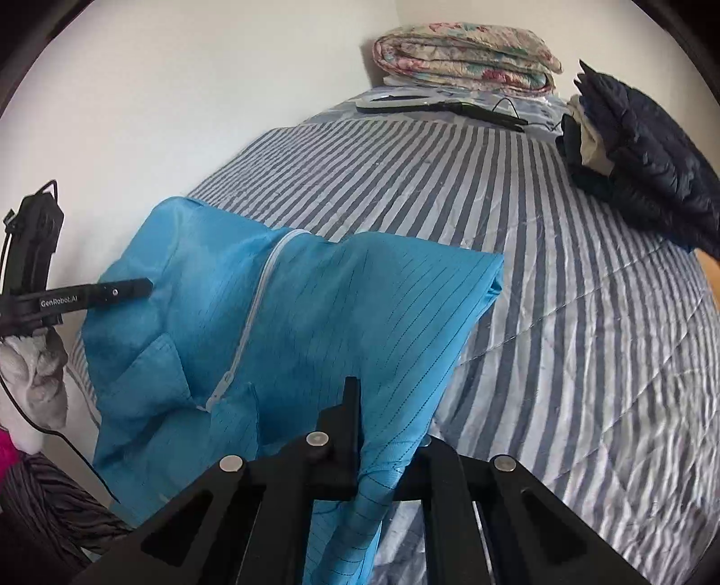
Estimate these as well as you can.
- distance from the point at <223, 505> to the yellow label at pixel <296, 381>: not in view
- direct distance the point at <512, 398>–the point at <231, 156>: 695 millimetres
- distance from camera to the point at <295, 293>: 162 millimetres
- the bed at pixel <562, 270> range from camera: 260 millimetres
